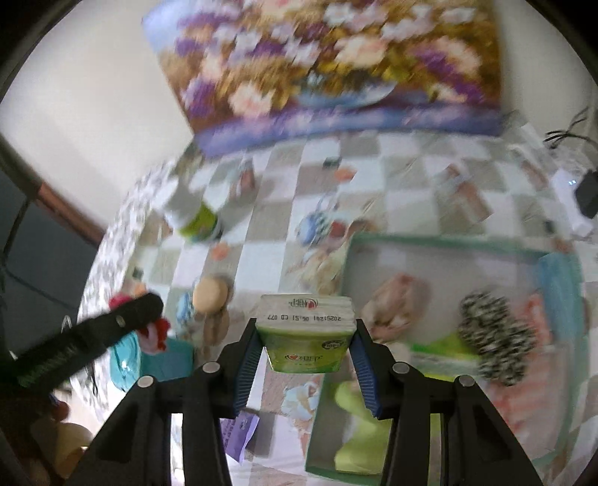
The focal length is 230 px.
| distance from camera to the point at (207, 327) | 26 cm |
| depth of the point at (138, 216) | 46 cm |
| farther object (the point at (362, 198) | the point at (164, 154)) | the point at (164, 154) |
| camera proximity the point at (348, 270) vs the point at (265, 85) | the point at (348, 270) |
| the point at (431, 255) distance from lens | 21 cm |
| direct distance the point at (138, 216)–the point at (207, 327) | 40 cm |
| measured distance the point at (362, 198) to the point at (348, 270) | 11 cm |
